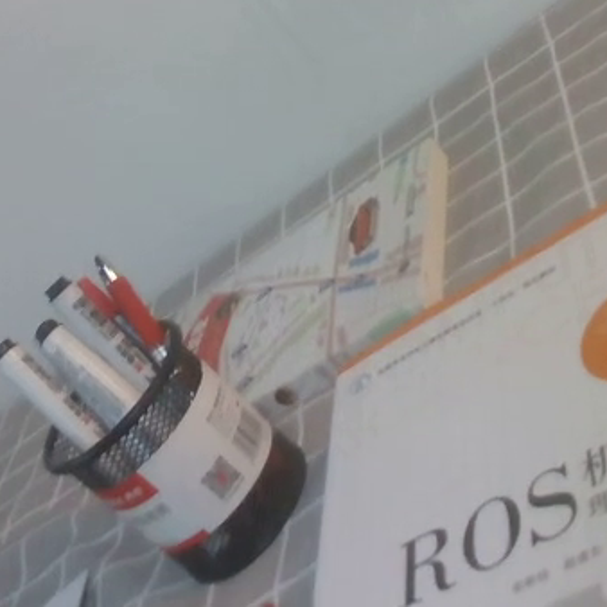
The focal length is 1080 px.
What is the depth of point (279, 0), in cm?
79.1
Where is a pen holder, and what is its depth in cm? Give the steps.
Pixel: (182, 464)
Opposite edges: (127, 413), (265, 546)
Apparent size = √((265 − 127)² + (546 − 413)²) = 192 px
True size ≈ 9.6 cm
Distance from the camera = focal length × true size ÷ apparent size = 1080 × 9.6 ÷ 192 = 54.0 cm
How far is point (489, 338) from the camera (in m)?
0.443
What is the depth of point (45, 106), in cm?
84.9
